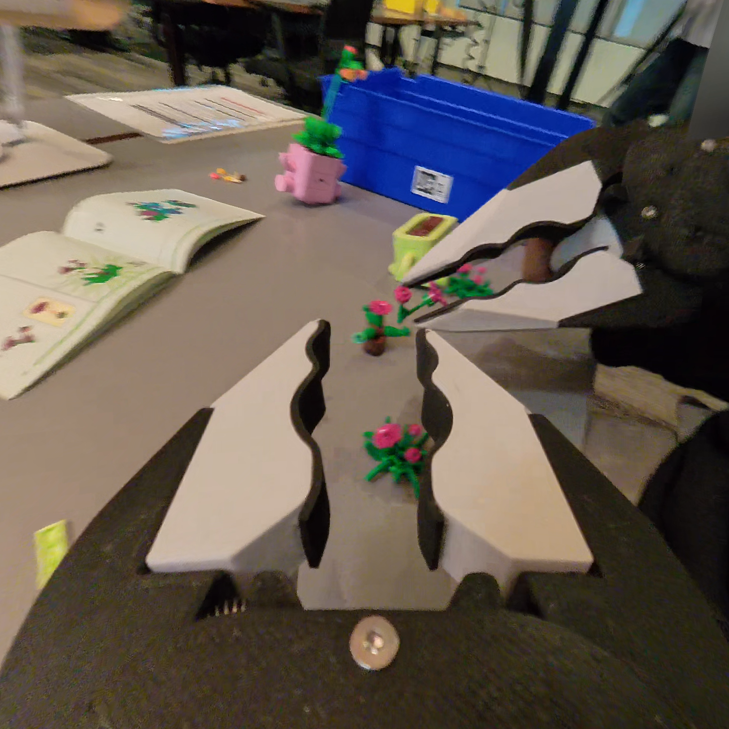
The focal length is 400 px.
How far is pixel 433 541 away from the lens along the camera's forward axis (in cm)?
7.5

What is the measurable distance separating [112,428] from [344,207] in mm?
335

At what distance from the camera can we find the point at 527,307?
17.8 cm

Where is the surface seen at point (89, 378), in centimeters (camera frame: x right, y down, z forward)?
(-15.4, 0.8, 23.4)

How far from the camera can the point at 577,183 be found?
180 millimetres

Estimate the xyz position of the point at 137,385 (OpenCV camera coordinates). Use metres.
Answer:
(-0.128, 0.012, 0.235)

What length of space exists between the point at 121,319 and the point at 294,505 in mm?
254

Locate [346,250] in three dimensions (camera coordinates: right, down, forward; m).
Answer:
(-0.016, -0.108, 0.382)

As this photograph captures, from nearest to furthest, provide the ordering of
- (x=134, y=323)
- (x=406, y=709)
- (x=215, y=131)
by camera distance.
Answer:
(x=406, y=709), (x=134, y=323), (x=215, y=131)

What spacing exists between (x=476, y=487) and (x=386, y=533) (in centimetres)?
12.8

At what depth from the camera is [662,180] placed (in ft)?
0.574

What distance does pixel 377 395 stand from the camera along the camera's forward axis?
0.253 metres

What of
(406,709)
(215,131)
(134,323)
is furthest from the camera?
(215,131)

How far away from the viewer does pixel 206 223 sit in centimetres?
33.9

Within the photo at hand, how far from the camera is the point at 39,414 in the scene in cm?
21.3

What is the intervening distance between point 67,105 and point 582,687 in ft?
2.516

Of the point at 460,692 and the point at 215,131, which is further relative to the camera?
the point at 215,131

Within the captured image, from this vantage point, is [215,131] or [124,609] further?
[215,131]

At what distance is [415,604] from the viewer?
0.168m

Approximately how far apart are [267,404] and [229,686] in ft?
0.189

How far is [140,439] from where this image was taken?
0.209 m

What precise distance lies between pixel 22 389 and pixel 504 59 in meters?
6.207
